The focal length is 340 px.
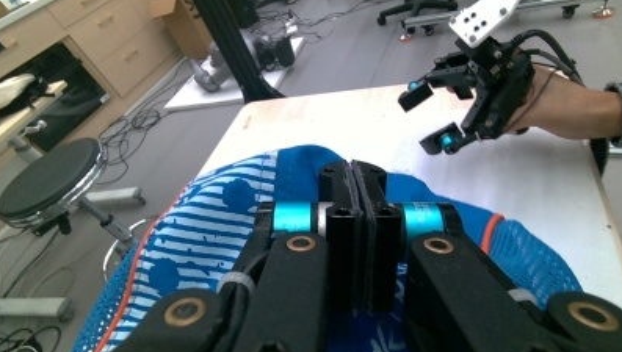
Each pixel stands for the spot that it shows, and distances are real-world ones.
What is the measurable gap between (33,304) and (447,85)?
1724mm

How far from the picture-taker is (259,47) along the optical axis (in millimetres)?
2196

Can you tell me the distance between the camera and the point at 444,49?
5.999 feet

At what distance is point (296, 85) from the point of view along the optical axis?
6.835 feet

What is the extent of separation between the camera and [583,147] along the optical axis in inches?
15.38

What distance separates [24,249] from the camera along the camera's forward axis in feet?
5.89

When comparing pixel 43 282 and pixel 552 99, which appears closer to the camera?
pixel 552 99

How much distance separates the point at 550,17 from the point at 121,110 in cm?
290.1

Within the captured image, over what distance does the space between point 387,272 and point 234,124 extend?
0.67 m

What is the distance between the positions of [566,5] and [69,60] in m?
3.03

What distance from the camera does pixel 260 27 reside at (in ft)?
9.70

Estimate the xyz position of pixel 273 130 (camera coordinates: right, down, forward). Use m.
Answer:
(-0.069, -0.084, 0.624)

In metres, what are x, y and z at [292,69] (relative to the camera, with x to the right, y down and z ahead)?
(-0.125, -0.713, 2.258)

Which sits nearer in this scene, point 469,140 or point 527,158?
point 469,140

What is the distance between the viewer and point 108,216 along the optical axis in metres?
1.16

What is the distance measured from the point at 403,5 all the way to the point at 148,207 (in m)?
1.98

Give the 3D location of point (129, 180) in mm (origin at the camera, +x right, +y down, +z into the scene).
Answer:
(-1021, 25, 1910)

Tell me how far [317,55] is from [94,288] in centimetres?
181.8

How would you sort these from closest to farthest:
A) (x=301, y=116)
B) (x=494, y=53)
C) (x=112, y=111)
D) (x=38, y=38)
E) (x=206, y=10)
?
(x=494, y=53) → (x=301, y=116) → (x=206, y=10) → (x=38, y=38) → (x=112, y=111)

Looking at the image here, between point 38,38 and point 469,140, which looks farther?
point 38,38

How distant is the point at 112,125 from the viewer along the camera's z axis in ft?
8.37

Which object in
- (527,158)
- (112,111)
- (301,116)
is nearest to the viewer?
(527,158)

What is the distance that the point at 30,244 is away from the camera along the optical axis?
1805mm
